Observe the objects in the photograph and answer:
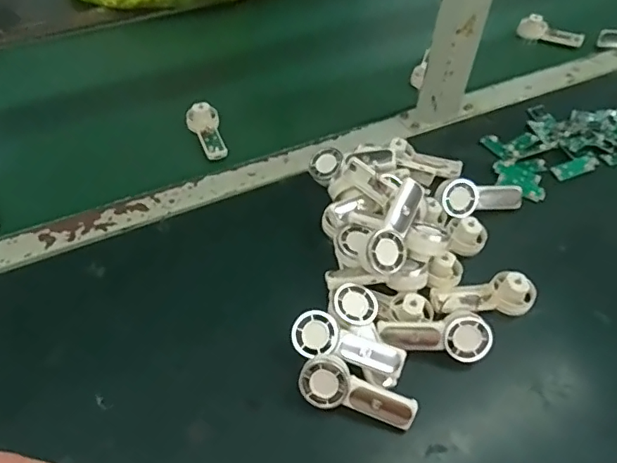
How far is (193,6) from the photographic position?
2.874 feet

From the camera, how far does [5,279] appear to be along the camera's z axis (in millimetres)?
491

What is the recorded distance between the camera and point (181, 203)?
0.576 metres

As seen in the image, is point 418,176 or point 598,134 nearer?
point 418,176

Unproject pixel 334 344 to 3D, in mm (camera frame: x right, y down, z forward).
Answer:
(21, 95, 434)

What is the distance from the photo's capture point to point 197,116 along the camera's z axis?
0.652m

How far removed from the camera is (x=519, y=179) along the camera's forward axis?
61.2 centimetres

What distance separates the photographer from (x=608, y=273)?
525 millimetres

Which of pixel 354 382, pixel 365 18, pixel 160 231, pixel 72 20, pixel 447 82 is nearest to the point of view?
pixel 354 382

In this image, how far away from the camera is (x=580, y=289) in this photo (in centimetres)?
52.1

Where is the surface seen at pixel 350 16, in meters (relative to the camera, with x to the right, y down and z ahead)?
(0.069, -0.368, 0.924)

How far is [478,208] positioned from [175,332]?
34.1 cm

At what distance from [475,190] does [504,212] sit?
0.048 meters

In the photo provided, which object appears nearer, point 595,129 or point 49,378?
point 49,378

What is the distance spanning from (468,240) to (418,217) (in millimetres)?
61

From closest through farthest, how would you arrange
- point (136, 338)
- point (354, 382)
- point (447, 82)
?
point (354, 382) → point (136, 338) → point (447, 82)

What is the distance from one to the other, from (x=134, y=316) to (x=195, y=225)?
0.397ft

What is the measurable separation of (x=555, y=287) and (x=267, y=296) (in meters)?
0.283

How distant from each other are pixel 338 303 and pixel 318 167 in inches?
7.01

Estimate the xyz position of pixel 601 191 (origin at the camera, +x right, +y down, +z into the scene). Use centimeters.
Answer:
(32.6, -4.4, 60.6)

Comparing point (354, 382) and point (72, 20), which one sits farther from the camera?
point (72, 20)

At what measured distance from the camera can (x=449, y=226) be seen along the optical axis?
535 millimetres

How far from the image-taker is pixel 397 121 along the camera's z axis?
680 millimetres
